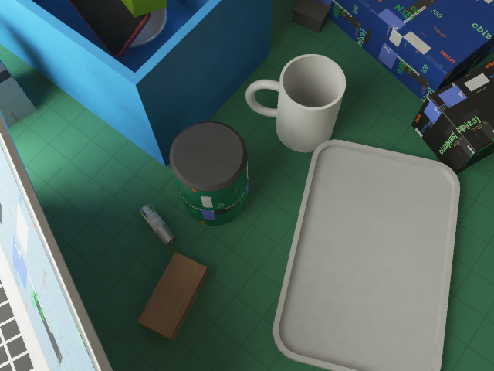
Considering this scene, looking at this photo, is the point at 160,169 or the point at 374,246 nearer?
the point at 374,246

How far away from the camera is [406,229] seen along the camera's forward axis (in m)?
0.566

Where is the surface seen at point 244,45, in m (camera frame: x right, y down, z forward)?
(-0.003, -0.157, 0.580)

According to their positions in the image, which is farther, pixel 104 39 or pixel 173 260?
pixel 104 39

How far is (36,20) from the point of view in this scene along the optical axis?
485 millimetres

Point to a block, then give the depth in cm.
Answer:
(311, 15), 65.4 cm

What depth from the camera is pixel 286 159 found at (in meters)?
0.602

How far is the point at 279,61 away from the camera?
65.5cm

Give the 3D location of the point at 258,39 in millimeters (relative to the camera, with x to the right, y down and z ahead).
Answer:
(13, -170, 602)

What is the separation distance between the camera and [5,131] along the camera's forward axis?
0.407 m

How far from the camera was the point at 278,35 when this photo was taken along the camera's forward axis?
0.670m

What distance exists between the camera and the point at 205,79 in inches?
21.65

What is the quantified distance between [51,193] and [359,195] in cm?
35.0

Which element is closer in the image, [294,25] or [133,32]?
[133,32]

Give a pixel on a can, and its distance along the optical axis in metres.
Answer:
(211, 171), 0.477 metres

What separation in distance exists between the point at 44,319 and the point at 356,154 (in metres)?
0.372

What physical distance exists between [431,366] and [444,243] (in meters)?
0.130

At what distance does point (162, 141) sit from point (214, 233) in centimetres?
11.5

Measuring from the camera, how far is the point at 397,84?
0.640 meters
